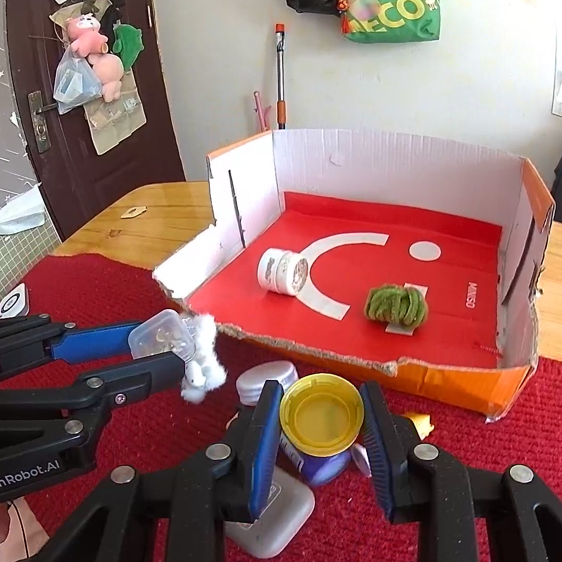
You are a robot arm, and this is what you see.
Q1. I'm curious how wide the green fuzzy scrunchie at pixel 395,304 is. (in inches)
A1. Approximately 1.1 in.

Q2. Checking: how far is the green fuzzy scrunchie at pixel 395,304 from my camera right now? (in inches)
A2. Approximately 8.7 in.

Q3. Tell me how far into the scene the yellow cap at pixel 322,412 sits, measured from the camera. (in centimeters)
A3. Approximately 11.9 cm.

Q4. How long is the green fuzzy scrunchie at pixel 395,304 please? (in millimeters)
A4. Approximately 45 mm.

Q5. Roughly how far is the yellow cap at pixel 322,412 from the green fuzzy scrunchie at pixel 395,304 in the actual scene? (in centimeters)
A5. Approximately 12.3 cm.

